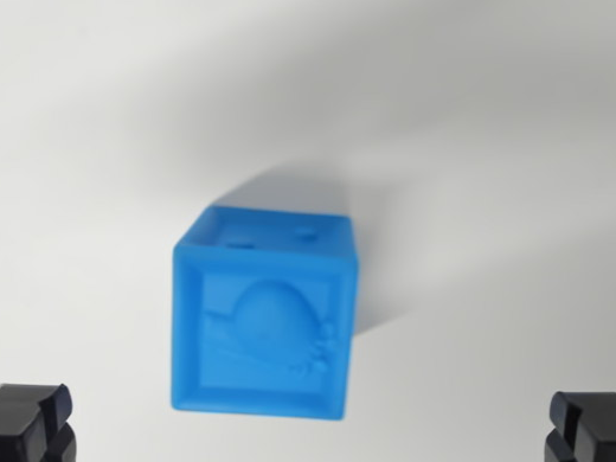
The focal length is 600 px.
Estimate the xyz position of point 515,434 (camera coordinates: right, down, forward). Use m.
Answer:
(0.085, 0.083, 0.242)

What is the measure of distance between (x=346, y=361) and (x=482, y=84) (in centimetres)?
10.6

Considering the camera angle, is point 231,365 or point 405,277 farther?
point 405,277

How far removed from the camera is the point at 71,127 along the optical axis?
213 mm

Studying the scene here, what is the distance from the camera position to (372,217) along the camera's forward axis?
8.64 inches

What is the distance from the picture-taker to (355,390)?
0.238 m

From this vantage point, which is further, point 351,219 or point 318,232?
point 351,219

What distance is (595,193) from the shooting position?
0.705ft

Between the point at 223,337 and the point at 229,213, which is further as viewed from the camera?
the point at 229,213

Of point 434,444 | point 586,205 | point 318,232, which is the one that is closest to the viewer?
point 318,232

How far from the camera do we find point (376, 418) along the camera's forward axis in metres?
0.241

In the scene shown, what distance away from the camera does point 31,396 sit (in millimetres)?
109

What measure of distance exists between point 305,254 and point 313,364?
0.034 m

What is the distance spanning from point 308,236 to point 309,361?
0.039 metres

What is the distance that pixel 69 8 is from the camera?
7.97 inches

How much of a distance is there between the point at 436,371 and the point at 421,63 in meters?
0.117

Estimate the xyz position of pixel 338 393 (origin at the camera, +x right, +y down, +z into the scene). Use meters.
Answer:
(0.009, 0.048, 0.177)

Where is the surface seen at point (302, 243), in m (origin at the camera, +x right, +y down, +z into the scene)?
(-0.002, 0.004, 0.179)

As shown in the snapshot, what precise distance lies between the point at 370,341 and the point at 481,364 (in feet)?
0.148

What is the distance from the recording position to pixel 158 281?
22.8 cm

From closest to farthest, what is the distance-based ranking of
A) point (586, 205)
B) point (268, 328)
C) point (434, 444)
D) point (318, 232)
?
point (268, 328)
point (318, 232)
point (586, 205)
point (434, 444)

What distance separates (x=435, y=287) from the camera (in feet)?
0.742

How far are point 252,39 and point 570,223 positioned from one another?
130 millimetres
